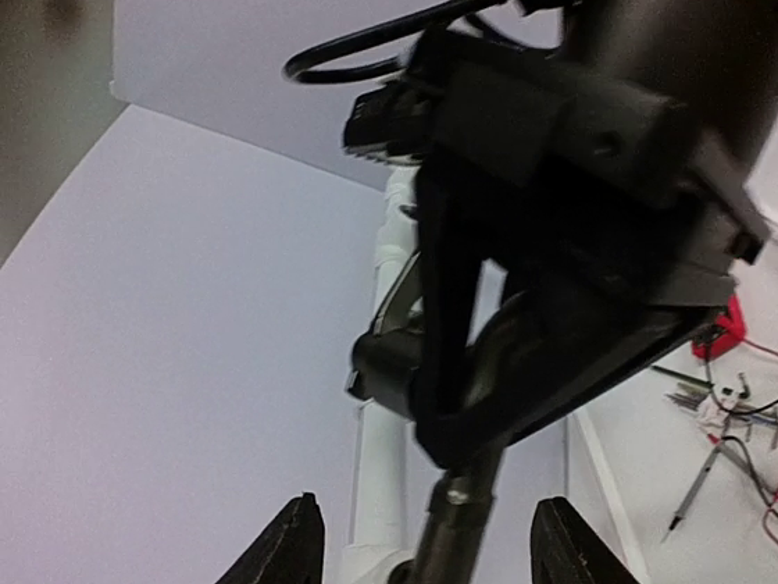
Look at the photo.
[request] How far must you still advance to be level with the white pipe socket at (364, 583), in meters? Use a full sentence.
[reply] To be level with the white pipe socket at (364, 583), the gripper must still advance 0.023 m.
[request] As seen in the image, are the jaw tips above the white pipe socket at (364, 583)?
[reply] Yes.
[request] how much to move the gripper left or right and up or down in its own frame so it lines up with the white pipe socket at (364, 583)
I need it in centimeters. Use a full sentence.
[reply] It's 2.4 cm to the left and 7.3 cm down in the gripper's frame.
